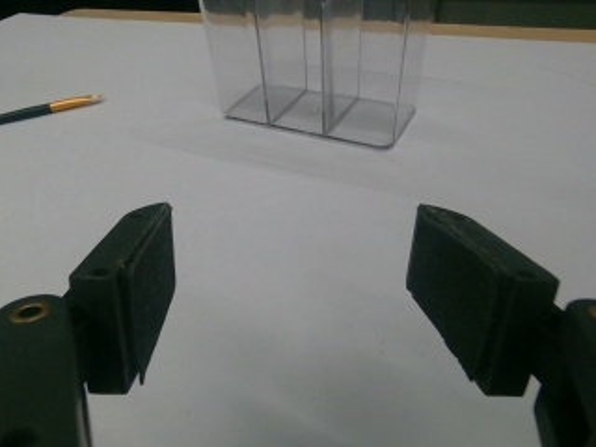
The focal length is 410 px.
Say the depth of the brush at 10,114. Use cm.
31.5 centimetres.
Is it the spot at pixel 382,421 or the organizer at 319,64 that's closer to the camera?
The spot at pixel 382,421.
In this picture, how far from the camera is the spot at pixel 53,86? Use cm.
36.4 centimetres.
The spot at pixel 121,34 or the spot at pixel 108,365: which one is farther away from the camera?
The spot at pixel 121,34.
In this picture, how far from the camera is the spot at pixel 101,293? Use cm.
6.7 centimetres.
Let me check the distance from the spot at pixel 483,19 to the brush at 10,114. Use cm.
159.5 centimetres.
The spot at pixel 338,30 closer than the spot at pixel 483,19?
Yes.
